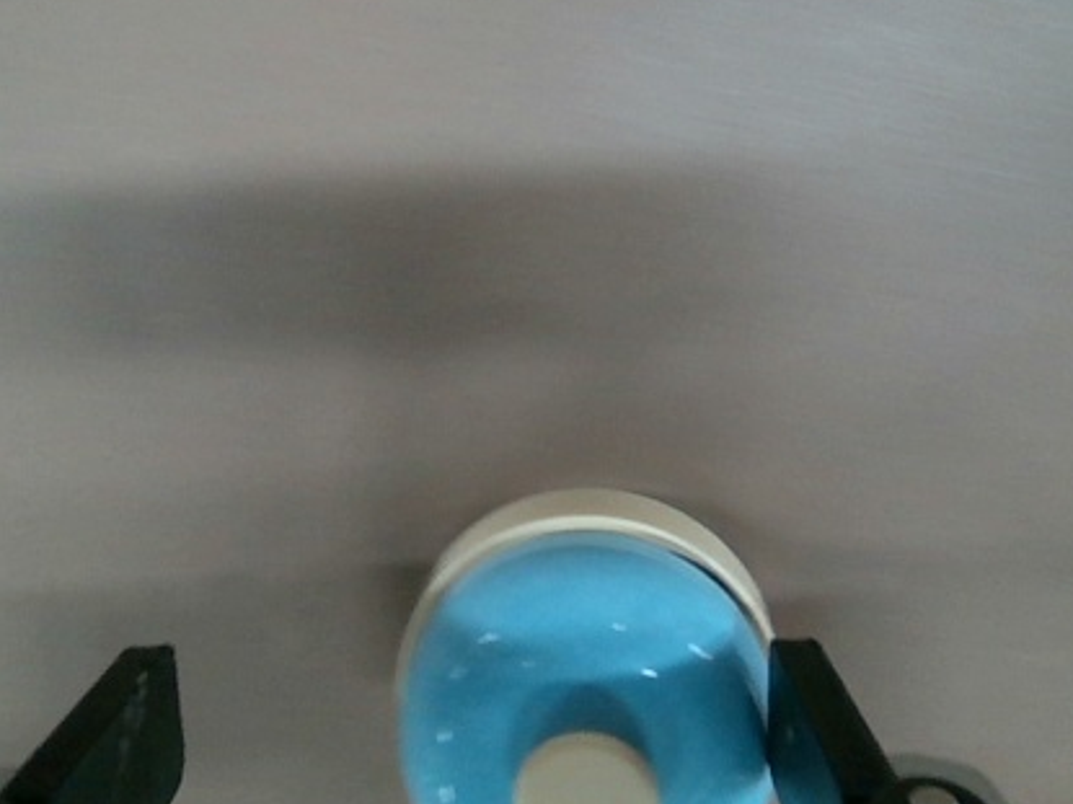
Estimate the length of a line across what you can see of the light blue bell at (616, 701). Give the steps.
Physical size ≈ 5.2 cm
Edge pixels: (402, 701), (764, 701)
Apparent size = 764 - 402 = 362 px
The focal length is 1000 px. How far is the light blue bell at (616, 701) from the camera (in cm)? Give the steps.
Distance from the camera = focal length * physical size / apparent size = 1000 * 5.2 / 362 = 14.4 cm
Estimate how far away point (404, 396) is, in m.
0.168
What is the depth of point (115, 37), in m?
0.164
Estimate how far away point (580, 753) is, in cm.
13.3
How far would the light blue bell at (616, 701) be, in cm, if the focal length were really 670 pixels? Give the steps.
Distance from the camera = focal length * physical size / apparent size = 670 * 5.2 / 362 = 9.6 cm
